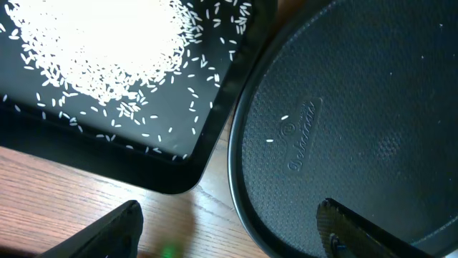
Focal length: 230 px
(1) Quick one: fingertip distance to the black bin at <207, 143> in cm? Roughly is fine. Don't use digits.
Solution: twelve centimetres
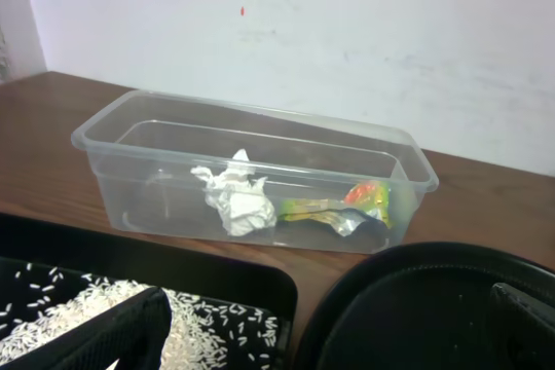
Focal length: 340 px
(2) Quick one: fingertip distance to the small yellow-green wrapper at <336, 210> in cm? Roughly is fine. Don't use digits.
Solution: twenty-two centimetres
